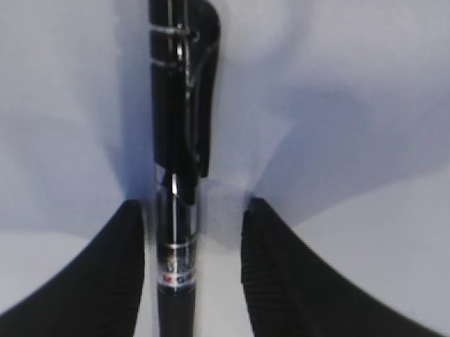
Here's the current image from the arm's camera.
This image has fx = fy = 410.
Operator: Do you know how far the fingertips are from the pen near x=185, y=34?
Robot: roughly 0.053 m
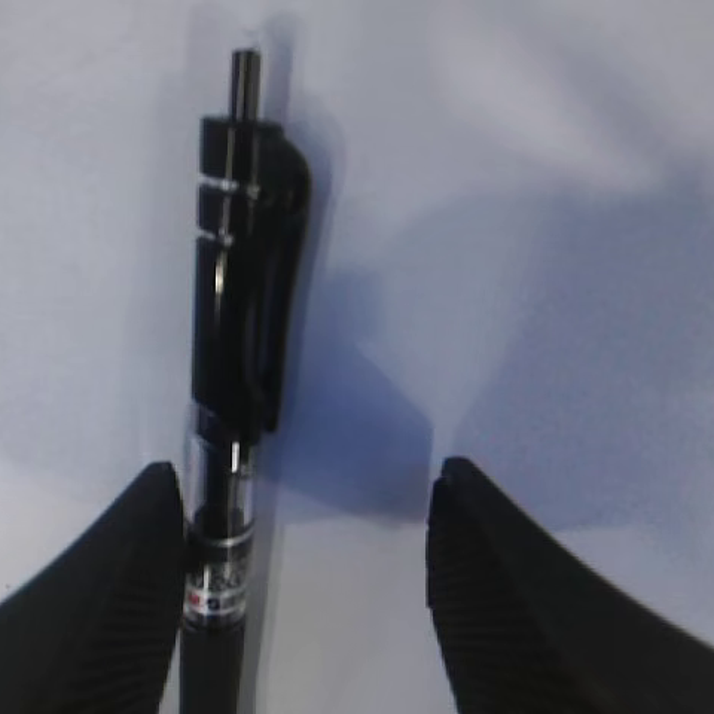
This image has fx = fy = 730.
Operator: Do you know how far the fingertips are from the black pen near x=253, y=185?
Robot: roughly 0.050 m
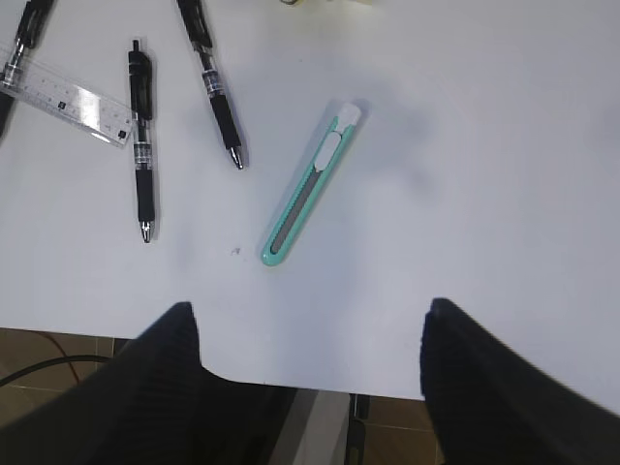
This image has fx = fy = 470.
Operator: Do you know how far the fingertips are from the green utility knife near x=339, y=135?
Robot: roughly 0.221 m
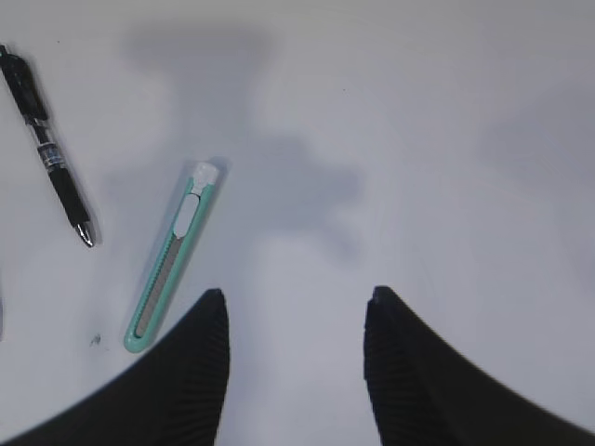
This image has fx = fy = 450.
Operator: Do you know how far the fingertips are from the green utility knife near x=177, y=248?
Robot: roughly 0.187 m
